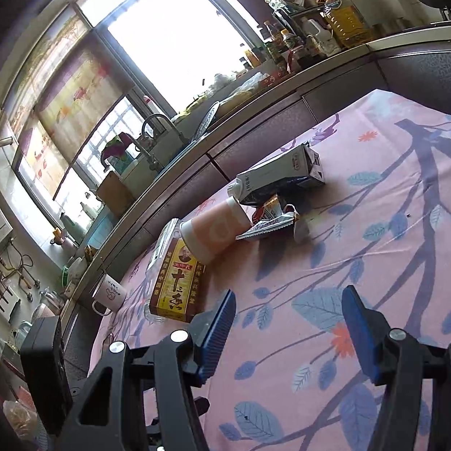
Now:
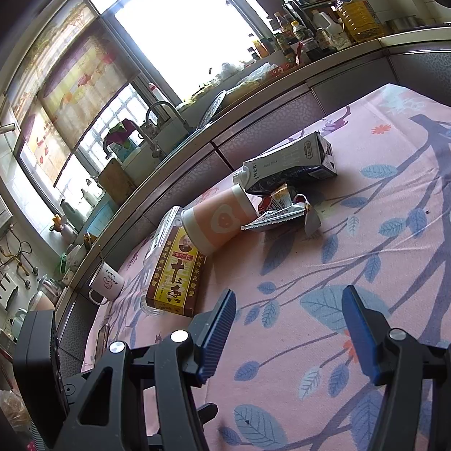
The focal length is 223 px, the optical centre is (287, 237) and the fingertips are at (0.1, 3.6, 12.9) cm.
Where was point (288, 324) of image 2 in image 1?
[281, 325]
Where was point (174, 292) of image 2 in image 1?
[175, 300]
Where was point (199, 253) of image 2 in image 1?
[198, 262]
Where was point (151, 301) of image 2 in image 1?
[154, 309]
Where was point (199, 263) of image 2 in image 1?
[198, 272]
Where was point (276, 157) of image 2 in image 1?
[267, 169]
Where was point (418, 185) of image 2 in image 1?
[401, 189]
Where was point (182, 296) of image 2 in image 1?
[183, 304]
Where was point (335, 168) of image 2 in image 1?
[323, 177]
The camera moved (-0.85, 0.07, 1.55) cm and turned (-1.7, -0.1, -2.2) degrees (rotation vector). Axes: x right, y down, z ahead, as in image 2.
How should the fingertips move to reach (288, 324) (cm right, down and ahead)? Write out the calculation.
Match in image 1: (281, 325)
Lens distortion: small
Without the rotation = (281, 325) rotated by (1.7, 0.1, 2.2) degrees = (278, 317)
Shift in x = 278 - 288 = -10 px
Pixels from centre = 278 - 287 = -9 px
Depth = (focal length × move right - pixels from centre × move ahead) / shift = (223 × (-0.85) - (-9) × 1.55) / (-10) = (-189.55 - (-13.95)) / (-10) = -175.6 / (-10) = 17.6 cm
Right of the camera ≈ 0.1 cm
Down from the camera ≈ 7.2 cm
From the fingertips = (right, down, depth) - fingertips = (0.1, 7.2, 17.6) - (0.1, 3.6, 12.9) = (0.0, 3.6, 4.7) cm
If I closed now, would that point be between the fingertips? no
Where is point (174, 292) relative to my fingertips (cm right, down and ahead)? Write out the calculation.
Match in image 1: (175, 300)
Lens distortion: too large to triangulate
Depth ≈ 22.5 cm
Right of the camera ≈ -12.9 cm
Down from the camera ≈ 6.3 cm
From the fingertips = (right, down, depth) - fingertips = (-12.9, 6.3, 22.5) - (0.1, 3.6, 12.9) = (-13.0, 2.7, 9.6) cm
If I closed now, would that point be between the fingertips? no
